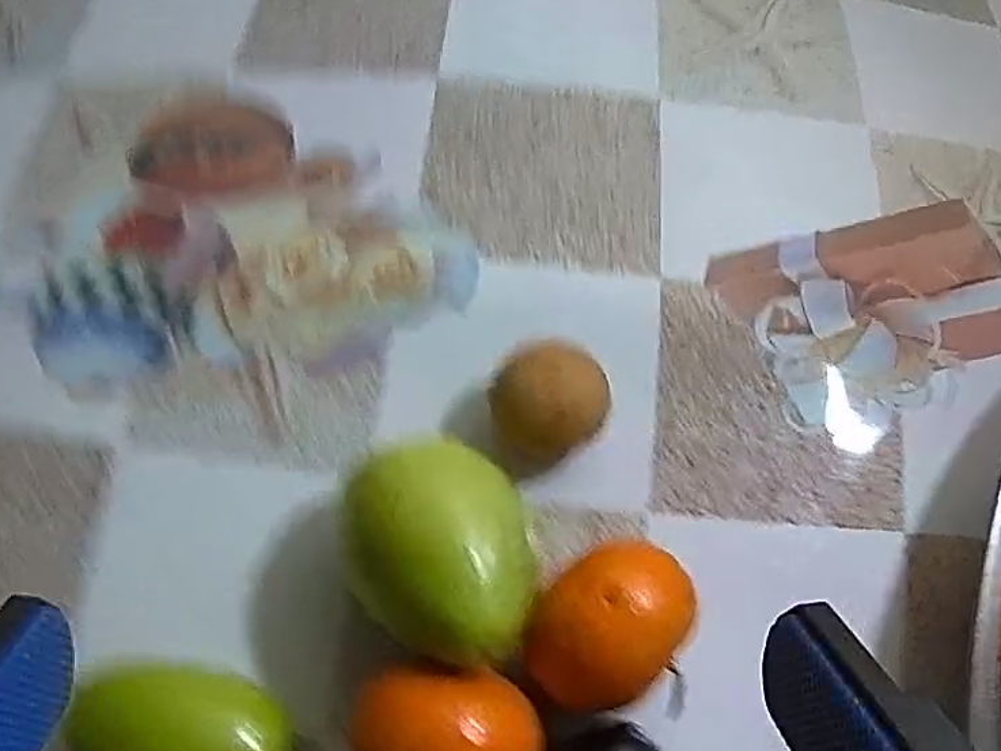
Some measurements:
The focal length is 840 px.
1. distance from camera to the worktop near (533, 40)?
247mm
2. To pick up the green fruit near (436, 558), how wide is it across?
38mm
